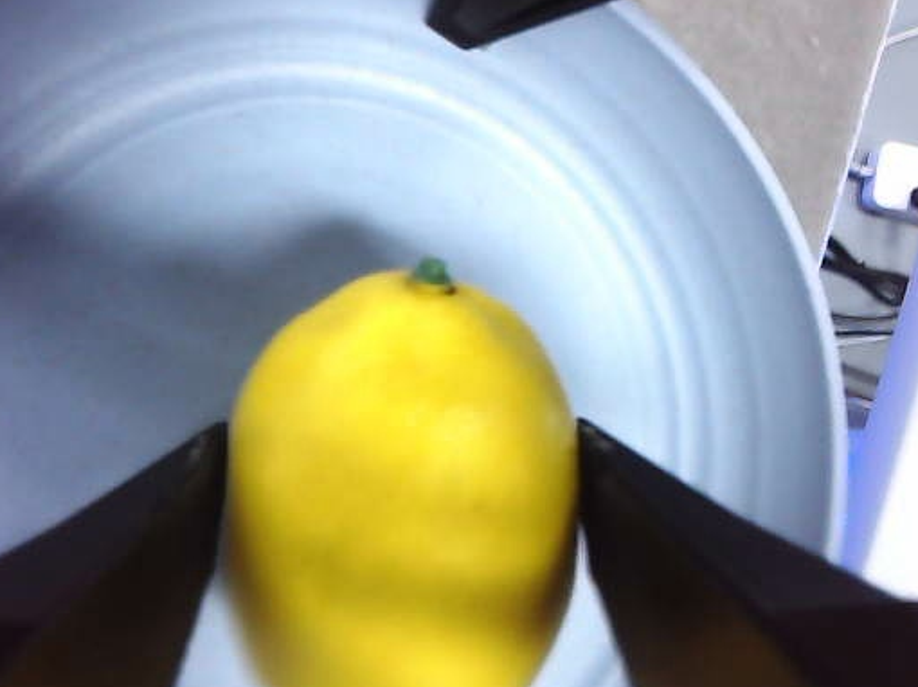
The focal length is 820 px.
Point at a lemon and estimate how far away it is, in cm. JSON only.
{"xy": [405, 475], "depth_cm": 10.7}
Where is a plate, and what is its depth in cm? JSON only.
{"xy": [173, 112], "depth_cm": 18.3}
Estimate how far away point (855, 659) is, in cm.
6.5
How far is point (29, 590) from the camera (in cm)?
8.2
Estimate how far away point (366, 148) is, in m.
0.197
